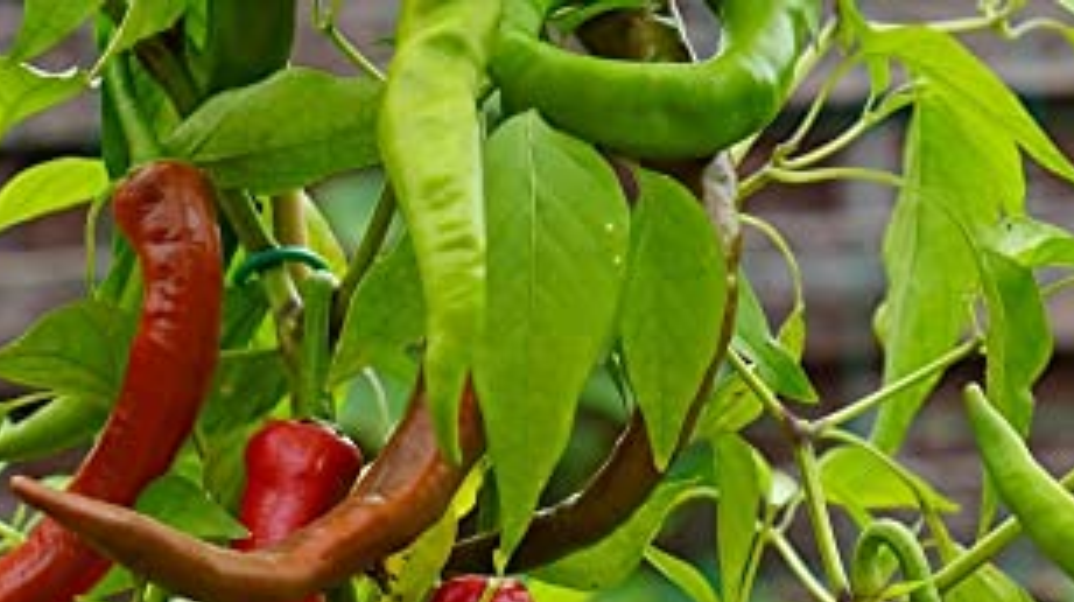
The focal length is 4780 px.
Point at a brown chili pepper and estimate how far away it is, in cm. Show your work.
Pixel: (299, 554)
Opposite edges: (110, 558), (477, 460)
Span in pixels = sqrt((477 - 110)^2 + (558 - 460)^2) = 380 px
Physical span: about 5.9 cm
Distance = focal length * physical span / span in pixels = 4780 * 5.9 / 380 = 74.2 cm
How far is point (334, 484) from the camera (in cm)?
77.0
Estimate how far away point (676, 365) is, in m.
0.737
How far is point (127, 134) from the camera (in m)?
0.798
